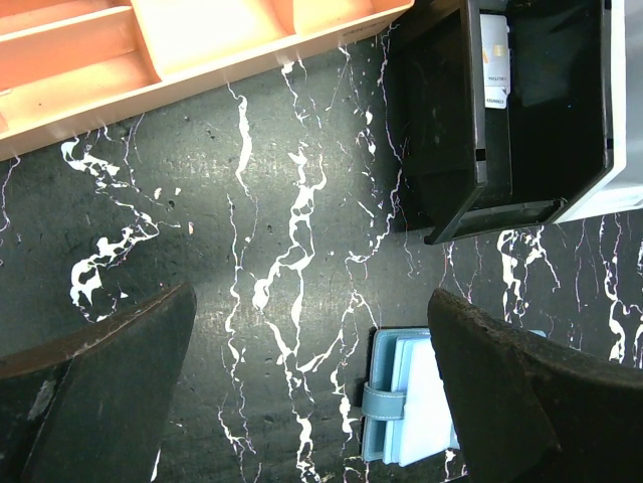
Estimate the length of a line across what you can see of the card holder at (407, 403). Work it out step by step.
Actual size ≈ 10.2 cm
Edges: (410, 328), (410, 464)
Size in pixels = 464 - 328 = 136 px
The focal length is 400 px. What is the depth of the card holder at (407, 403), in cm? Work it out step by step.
Distance from the camera = focal length · actual size / size in pixels = 400 · 10.2 / 136 = 30.0 cm
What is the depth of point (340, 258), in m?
0.28
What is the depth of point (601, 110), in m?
0.26
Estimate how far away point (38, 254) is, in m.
0.22
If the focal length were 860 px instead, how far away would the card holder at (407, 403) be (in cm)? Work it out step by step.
Distance from the camera = focal length · actual size / size in pixels = 860 · 10.2 / 136 = 64.5 cm
